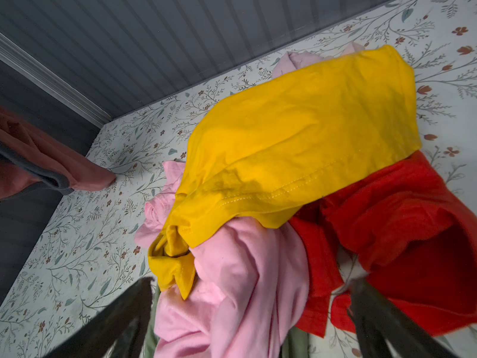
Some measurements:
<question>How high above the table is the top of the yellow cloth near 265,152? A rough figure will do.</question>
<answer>It reaches 0.13m.</answer>
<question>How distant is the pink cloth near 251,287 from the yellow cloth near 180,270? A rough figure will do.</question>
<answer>About 0.10m, straight-line.</answer>
